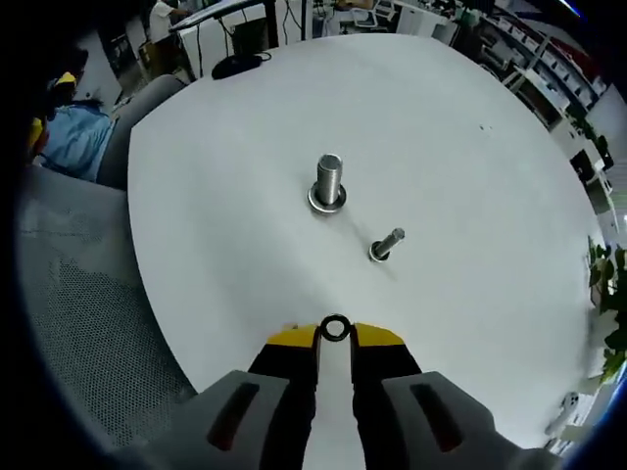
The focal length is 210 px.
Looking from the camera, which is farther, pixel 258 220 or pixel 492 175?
pixel 492 175

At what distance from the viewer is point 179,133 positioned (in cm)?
24.4

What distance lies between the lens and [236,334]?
6.43 inches

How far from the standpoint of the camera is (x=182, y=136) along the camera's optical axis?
0.793 feet

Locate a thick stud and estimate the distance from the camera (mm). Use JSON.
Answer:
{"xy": [327, 183], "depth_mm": 163}

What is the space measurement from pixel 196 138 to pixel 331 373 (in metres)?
0.349

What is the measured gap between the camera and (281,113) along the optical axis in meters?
0.258

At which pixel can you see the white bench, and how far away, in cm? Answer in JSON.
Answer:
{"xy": [470, 176], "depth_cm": 24.2}

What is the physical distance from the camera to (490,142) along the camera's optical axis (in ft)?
0.924

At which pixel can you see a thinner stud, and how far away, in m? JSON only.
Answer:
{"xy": [385, 245], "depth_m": 0.165}

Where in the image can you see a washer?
[335, 328]

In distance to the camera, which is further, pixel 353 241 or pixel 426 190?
pixel 426 190

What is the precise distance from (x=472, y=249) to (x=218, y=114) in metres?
0.414

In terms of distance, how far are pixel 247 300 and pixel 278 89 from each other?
325 millimetres

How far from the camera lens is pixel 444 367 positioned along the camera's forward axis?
0.525 feet

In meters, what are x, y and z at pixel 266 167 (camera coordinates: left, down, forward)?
(0.074, -0.076, 0.223)

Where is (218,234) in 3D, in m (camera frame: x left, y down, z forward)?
(0.118, 0.001, 0.194)

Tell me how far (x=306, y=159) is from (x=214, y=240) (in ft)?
0.452

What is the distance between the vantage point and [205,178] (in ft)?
0.707

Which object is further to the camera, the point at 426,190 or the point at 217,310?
the point at 426,190

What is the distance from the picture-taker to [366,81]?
303mm
